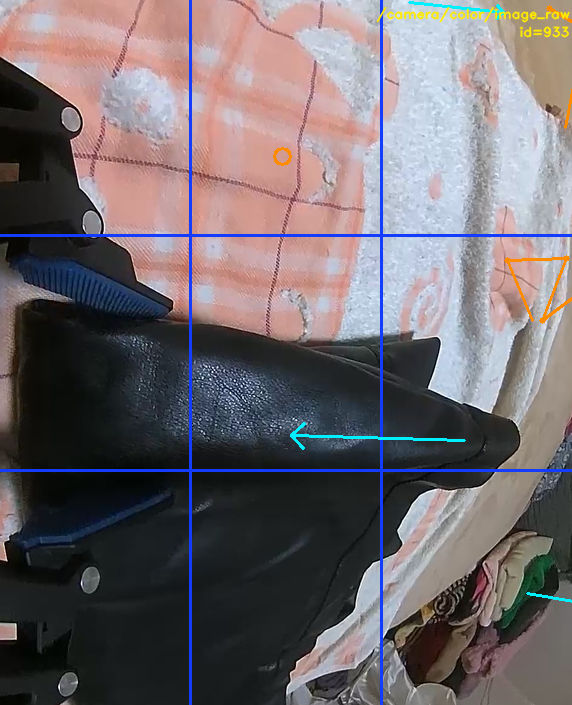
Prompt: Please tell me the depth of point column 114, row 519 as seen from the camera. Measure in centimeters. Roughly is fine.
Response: approx. 8 cm

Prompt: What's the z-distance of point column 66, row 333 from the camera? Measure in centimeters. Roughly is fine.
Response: approx. 9 cm

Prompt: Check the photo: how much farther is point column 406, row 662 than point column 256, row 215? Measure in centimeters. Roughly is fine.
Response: approx. 120 cm

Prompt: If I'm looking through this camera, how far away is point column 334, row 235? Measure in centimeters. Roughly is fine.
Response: approx. 16 cm

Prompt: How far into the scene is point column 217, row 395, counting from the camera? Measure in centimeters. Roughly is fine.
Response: approx. 10 cm

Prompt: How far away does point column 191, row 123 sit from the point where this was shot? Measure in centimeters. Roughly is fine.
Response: approx. 11 cm

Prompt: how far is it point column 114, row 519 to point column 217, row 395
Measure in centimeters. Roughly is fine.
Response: approx. 4 cm

